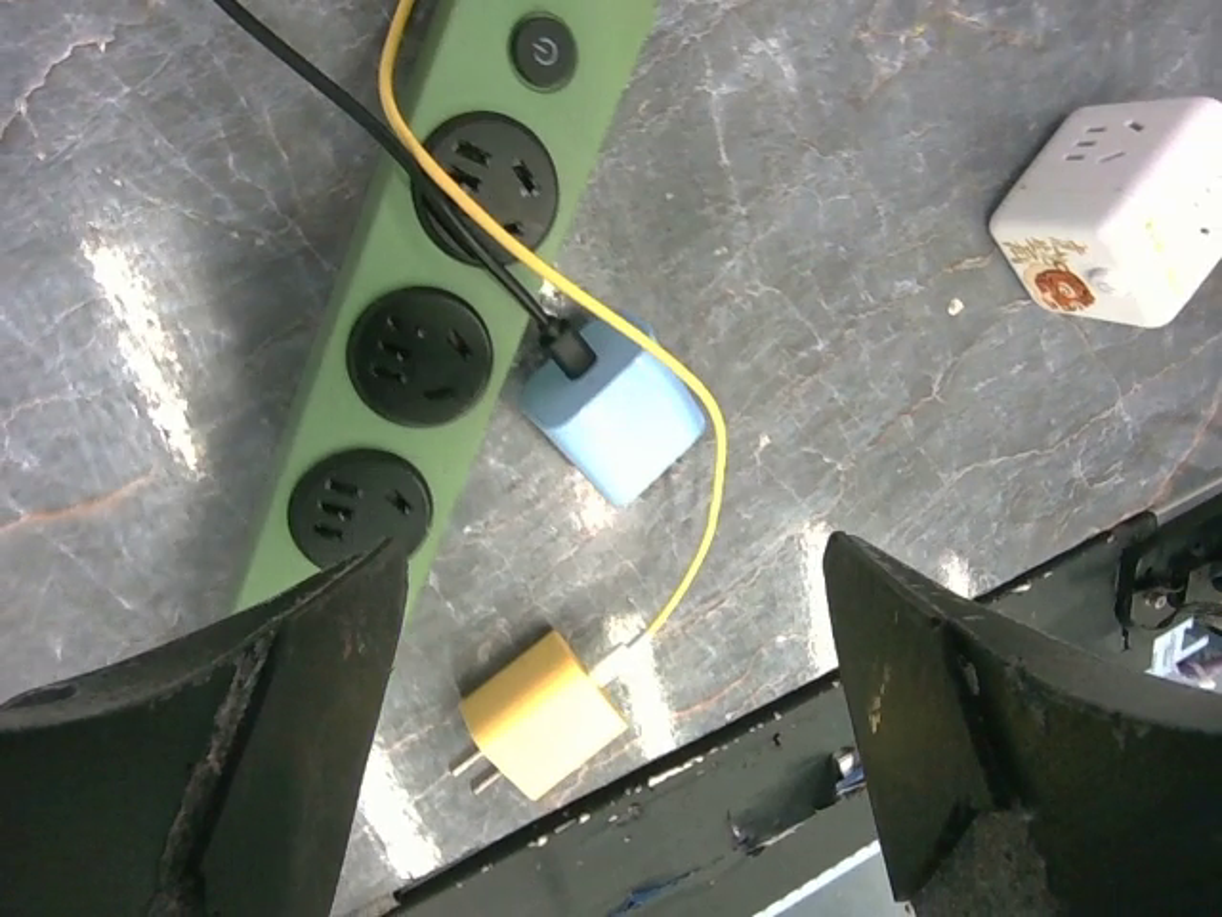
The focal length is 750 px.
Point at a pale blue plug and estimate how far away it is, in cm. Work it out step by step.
Location: (621, 421)
Endpoints: (565, 455), (661, 363)
Size in pixels = √((661 − 565)² + (455 − 363)²) = 133 px
Actual size ≈ 3.8 cm
Distance = focal length × actual size / size in pixels = 750 × 3.8 / 133 = 21.4 cm
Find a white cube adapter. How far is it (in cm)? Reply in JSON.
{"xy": [1110, 228], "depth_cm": 24.4}
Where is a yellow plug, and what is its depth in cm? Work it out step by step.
Location: (541, 717)
Endpoints: (490, 681), (564, 777)
Size in pixels = √((564 − 490)² + (777 − 681)²) = 121 px
Actual size ≈ 4.3 cm
Distance = focal length × actual size / size in pixels = 750 × 4.3 / 121 = 26.7 cm
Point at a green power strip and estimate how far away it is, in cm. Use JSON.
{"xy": [464, 71], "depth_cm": 17.4}
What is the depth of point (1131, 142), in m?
0.254
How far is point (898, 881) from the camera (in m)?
0.111
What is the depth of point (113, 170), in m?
0.177
